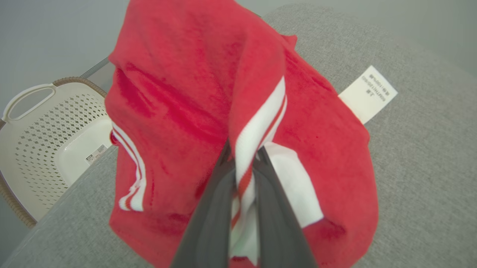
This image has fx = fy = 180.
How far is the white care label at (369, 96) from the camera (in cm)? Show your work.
Actual size ≈ 2.5 cm
Opposite edges: (354, 80), (381, 109)
Apparent size = √((381 − 354)² + (109 − 80)²) = 40 px
Distance from the camera = focal length × actual size ÷ apparent size = 180 × 2.5 ÷ 40 = 11.2 cm
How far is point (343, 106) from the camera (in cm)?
10.9
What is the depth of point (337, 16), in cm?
22.6
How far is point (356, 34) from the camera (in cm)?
20.1
